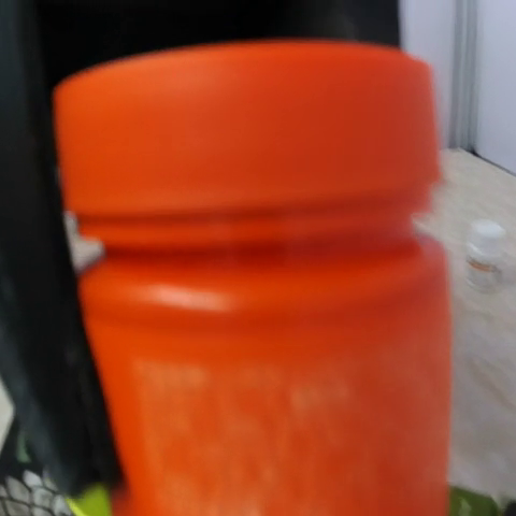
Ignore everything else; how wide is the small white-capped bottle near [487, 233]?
3.4 cm
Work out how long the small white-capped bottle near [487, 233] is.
6.4 cm
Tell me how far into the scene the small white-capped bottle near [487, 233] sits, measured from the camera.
48.9 cm
